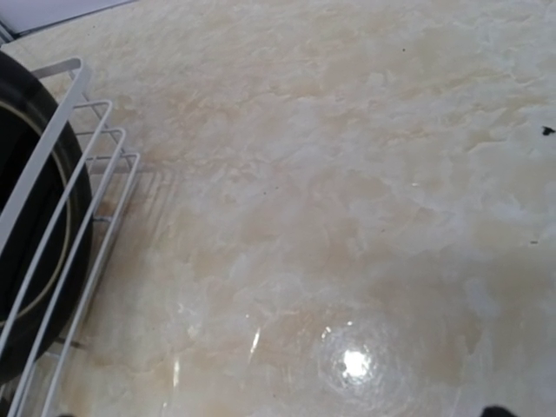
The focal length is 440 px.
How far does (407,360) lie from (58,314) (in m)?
0.228

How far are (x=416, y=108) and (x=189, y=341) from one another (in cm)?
22.3

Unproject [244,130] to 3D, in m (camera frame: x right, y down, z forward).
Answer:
(-0.024, -0.063, 0.355)

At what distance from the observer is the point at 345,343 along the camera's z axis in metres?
0.241

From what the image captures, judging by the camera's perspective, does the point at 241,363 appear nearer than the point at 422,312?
No

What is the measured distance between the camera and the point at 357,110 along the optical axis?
32.3cm

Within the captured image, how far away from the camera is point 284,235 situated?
291mm

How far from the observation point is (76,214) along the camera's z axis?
0.292 meters

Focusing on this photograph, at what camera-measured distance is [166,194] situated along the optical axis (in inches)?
13.84

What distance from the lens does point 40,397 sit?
0.969 feet

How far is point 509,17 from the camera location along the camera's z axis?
0.316 m

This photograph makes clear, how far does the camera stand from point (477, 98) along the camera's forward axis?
0.290 meters

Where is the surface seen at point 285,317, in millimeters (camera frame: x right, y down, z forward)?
(7, 65, 262)

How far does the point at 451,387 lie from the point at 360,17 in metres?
0.313

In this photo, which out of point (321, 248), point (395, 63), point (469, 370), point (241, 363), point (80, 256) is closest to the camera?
point (469, 370)

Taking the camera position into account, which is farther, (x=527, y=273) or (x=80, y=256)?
(x=80, y=256)

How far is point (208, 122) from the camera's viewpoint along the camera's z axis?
0.376 metres

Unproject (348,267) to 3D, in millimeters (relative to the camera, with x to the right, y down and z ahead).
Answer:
(45, 35, 263)

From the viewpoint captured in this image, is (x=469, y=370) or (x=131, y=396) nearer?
(x=469, y=370)

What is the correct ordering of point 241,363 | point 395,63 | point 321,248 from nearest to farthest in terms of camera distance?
point 241,363
point 321,248
point 395,63

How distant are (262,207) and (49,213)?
0.480 feet

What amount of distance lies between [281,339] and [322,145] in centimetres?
14.1

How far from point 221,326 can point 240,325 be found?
0.013 metres
